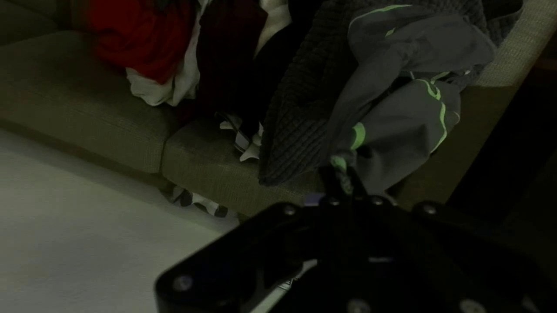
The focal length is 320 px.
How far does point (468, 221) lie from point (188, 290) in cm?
9.8

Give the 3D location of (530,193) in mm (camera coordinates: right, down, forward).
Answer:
(480, 69, 614)

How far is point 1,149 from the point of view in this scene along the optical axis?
85.8 centimetres

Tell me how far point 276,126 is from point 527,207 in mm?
521

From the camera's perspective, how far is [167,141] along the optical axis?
0.750 metres

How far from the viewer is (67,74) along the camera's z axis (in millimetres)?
804

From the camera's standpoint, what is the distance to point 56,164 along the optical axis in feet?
2.855

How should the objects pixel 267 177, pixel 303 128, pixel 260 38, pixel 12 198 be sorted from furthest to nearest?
pixel 12 198 > pixel 260 38 > pixel 267 177 > pixel 303 128

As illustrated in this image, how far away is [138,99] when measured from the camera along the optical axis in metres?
0.798

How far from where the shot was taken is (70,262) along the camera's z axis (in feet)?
2.234

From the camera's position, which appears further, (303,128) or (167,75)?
(167,75)

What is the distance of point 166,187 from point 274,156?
454 millimetres

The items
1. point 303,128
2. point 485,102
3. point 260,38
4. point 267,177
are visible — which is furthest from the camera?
point 485,102

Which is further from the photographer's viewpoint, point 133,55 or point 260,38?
point 133,55

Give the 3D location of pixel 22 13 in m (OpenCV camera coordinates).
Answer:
(-0.795, -0.443, 0.983)

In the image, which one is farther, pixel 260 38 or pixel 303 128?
pixel 260 38

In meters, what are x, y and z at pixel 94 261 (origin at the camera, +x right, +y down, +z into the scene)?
(-0.407, 0.227, 0.699)

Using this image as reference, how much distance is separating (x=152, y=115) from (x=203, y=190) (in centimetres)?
21.9

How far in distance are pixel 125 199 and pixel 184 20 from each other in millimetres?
481

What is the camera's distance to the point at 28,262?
65.7 cm

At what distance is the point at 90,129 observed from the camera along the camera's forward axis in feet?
2.498

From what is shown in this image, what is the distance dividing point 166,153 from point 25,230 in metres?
0.346

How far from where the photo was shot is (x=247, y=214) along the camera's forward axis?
78.6cm
